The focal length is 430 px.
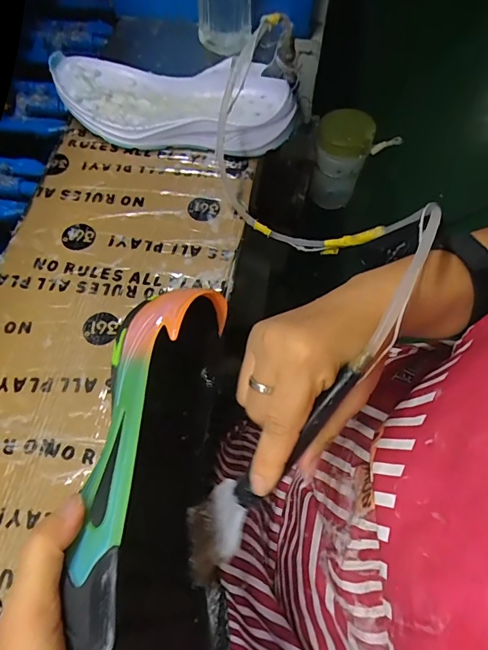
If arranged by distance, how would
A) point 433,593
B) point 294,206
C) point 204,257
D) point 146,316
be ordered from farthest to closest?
point 294,206 → point 204,257 → point 146,316 → point 433,593

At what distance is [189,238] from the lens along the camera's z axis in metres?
0.440

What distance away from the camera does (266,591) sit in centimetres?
37.6

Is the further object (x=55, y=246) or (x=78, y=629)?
(x=55, y=246)

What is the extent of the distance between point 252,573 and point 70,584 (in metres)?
0.236

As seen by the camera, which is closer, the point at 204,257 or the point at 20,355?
the point at 20,355

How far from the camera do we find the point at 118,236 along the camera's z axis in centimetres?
44.2

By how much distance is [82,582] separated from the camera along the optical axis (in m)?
0.195

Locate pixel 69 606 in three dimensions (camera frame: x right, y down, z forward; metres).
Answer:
(-0.078, 0.127, 0.192)

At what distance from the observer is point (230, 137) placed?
18.14 inches

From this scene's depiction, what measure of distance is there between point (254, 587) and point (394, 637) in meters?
0.214

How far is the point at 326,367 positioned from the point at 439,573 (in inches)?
3.89

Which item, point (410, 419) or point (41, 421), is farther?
point (41, 421)

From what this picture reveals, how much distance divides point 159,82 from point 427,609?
0.544 m

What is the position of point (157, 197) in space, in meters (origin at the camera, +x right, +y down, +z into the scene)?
(-0.094, -0.139, 0.462)

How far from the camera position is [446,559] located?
0.179 meters

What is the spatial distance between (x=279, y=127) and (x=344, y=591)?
16.82 inches

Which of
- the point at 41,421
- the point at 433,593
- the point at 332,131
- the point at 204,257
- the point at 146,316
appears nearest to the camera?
the point at 433,593

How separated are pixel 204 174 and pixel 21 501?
1.187 ft

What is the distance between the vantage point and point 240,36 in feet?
1.852

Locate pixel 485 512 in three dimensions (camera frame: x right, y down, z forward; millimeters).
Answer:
(100, 77, 176)

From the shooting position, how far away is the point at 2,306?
1.333ft

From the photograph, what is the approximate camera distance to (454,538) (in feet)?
0.595
